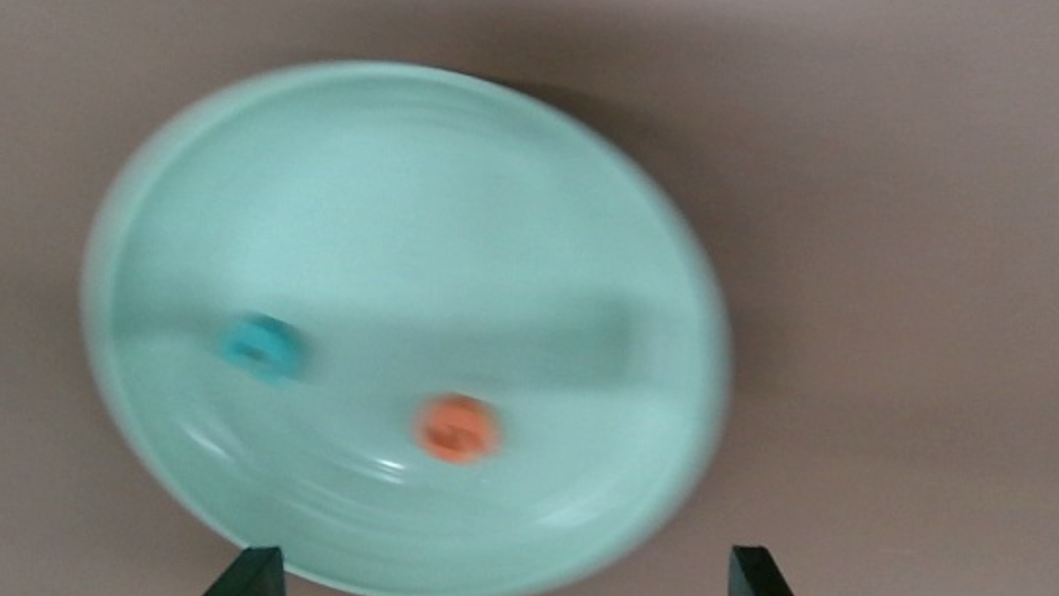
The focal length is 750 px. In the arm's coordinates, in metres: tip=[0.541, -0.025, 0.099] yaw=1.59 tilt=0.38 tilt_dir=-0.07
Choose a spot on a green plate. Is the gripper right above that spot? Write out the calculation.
Green plate: pixel (350, 245)
Where the gripper would land: (535, 330)
Error right in the picture: about -0.059 m
Error up in the picture: about 0.030 m
Picture right, in the arm's axes = (cos(yaw), sin(yaw)) = (cos(1.59), sin(1.59)) = (-0.019, 1.000)
Picture up, in the arm's axes = (-sin(yaw), cos(yaw)) = (-1.000, -0.019)
Move = error right * picture right + error up * picture up = -0.059 * (-0.019, 1.000) + 0.030 * (-1.000, -0.019) = (-0.029, -0.060) m
New position = tip + move = (0.541, -0.025) + (-0.029, -0.060) = (0.512, -0.085) m
Length of the move = sqrt((-0.029)^2 + (-0.060)^2) = 0.067 m
Lined up (within 0.02 m)? 0.067 >= 0.02, so no
